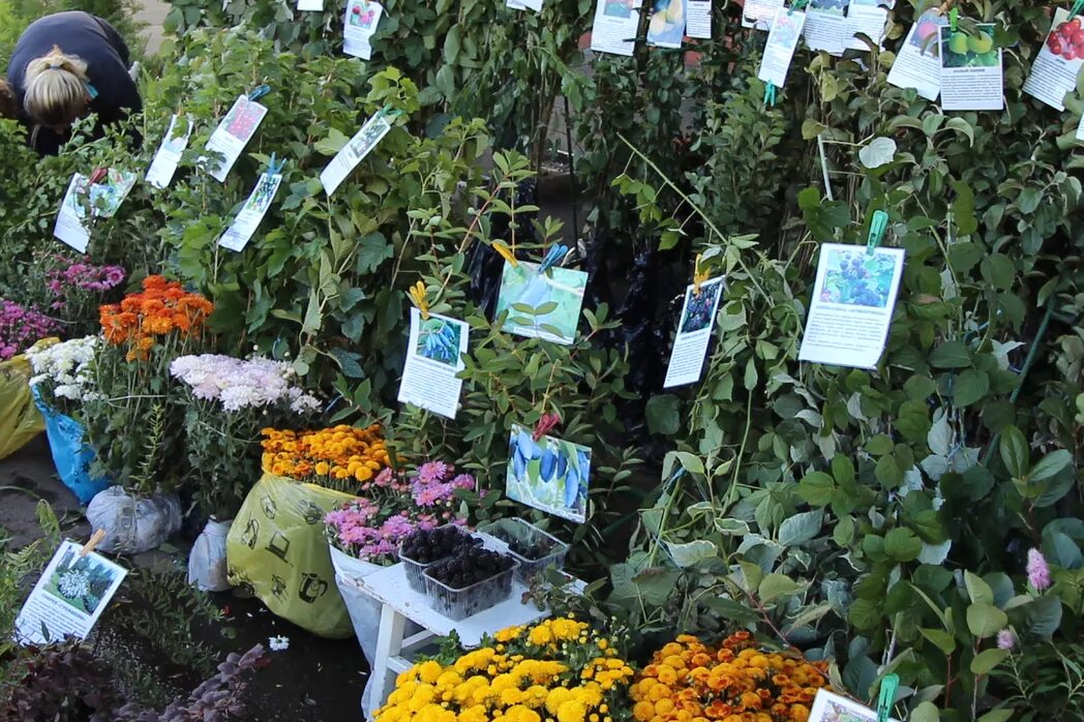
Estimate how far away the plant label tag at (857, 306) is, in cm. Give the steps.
Endpoints: (865, 245), (840, 366)
True size: about 24.4 cm
Size in pixels = sqrt((865 - 840)^2 + (366 - 245)^2) = 124 px
Focal length: about 1450 px
Depth = focal length * true size / size in pixels = 1450 * 24.4 / 124 = 285.3 cm
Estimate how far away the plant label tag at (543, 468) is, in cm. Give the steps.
Endpoints: (507, 465), (588, 488)
True size: about 19.2 cm
Size in pixels = sqrt((588 - 507)^2 + (488 - 465)^2) = 84 px
Depth = focal length * true size / size in pixels = 1450 * 19.2 / 84 = 331.4 cm
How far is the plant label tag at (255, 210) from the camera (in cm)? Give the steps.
Endpoints: (283, 160), (227, 250)
True size: about 29.6 cm
Size in pixels = sqrt((283 - 227)^2 + (250 - 160)^2) = 106 px
Depth = focal length * true size / size in pixels = 1450 * 29.6 / 106 = 404.9 cm
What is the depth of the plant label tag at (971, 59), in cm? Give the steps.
Endpoints: (970, 22), (970, 112)
True size: about 20.7 cm
Size in pixels = 112 - 22 = 90 px
Depth = focal length * true size / size in pixels = 1450 * 20.7 / 90 = 333.5 cm
